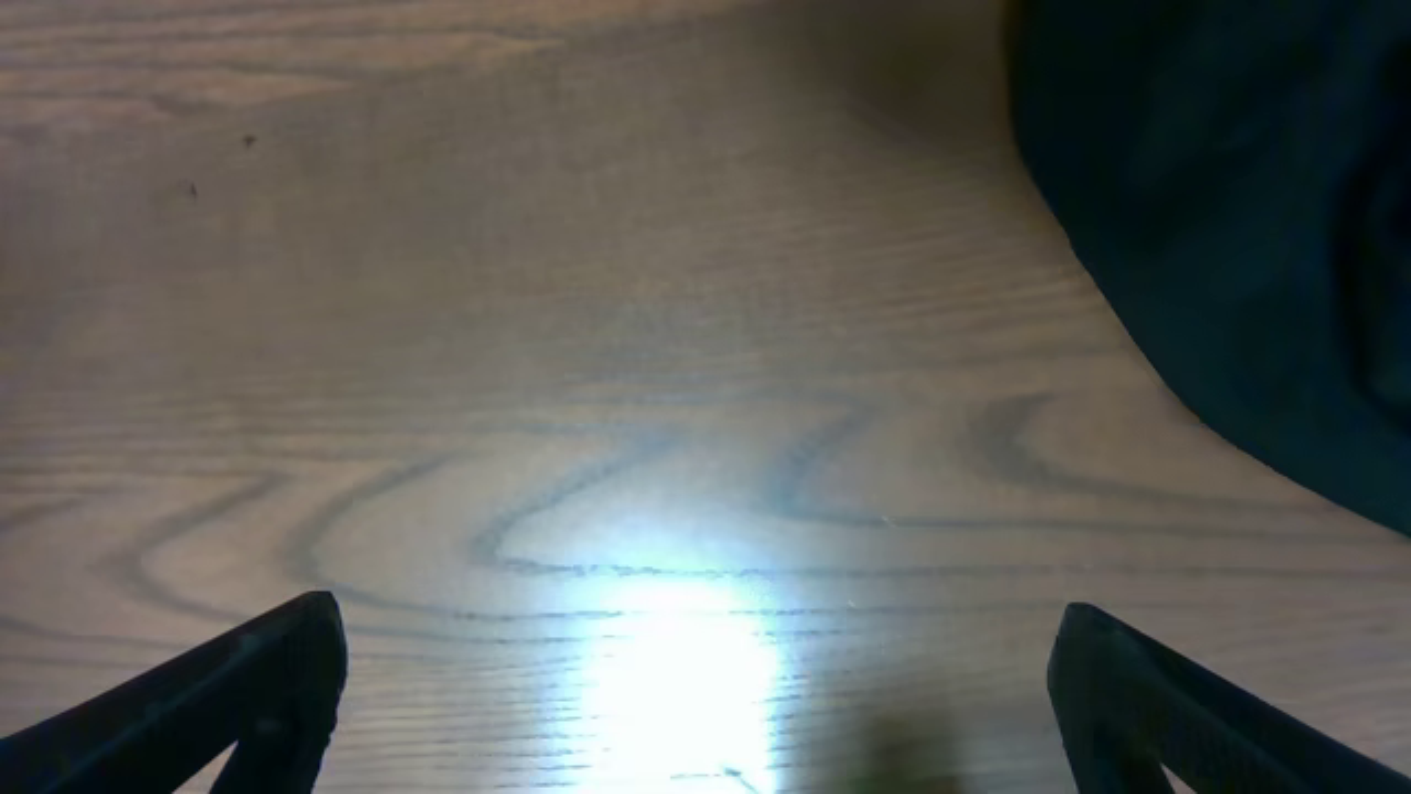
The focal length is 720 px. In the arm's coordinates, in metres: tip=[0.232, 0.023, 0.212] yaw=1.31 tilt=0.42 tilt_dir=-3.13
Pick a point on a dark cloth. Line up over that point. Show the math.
Dark cloth: pixel (1235, 219)
Spot straight below the gripper: (761, 460)
Error right in the image ~ 0.178 m
Error up in the image ~ 0.097 m
Image right, in the arm's axes = (cos(yaw), sin(yaw)) = (cos(1.31), sin(1.31)) = (0.258, 0.966)
Image up, in the arm's axes = (-sin(yaw), cos(yaw)) = (-0.966, 0.258)
Move = error right * image right + error up * image up = 0.178 * (0.258, 0.966) + 0.097 * (-0.966, 0.258) = (-0.048, 0.197) m
New position = tip + move = (0.232, 0.023) + (-0.048, 0.197) = (0.184, 0.220) m
Length of the move = sqrt((-0.048)**2 + 0.197**2) = 0.203 m
Lined up already (within 0.02 m)? 0.203 >= 0.02, so no
